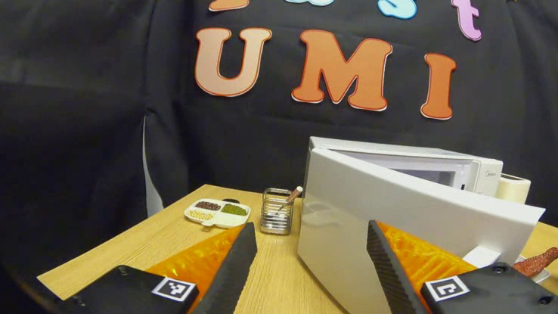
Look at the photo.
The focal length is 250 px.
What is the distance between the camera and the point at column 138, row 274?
Approx. 8.2 centimeters
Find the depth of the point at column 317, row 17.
Approx. 80.8 centimeters
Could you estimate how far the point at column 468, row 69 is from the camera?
Approx. 78.8 centimeters
